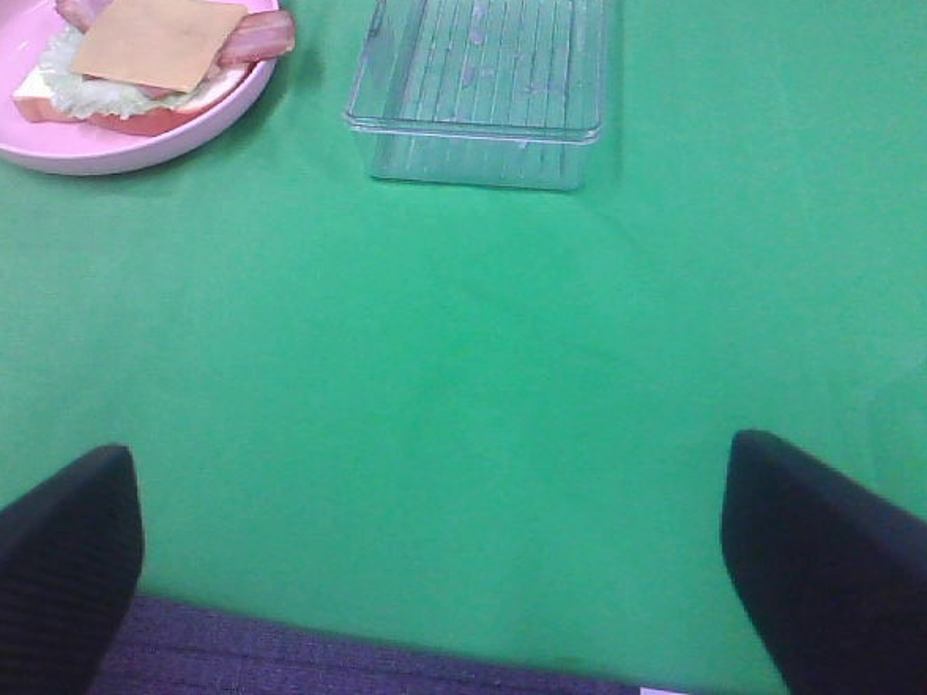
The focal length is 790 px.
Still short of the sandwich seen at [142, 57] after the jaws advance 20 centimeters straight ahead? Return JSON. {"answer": true}
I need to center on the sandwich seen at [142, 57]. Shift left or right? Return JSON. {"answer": "left"}
